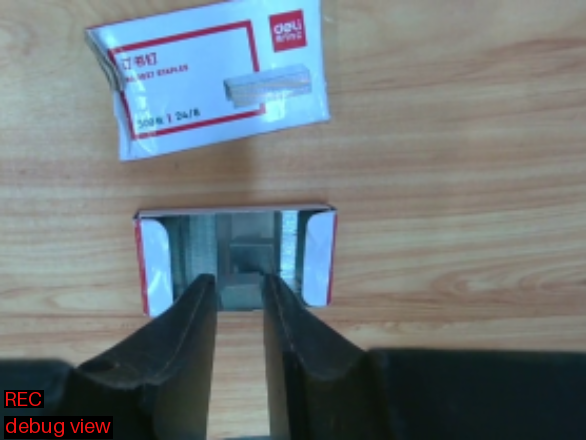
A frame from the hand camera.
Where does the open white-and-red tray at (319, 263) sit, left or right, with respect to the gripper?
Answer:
right
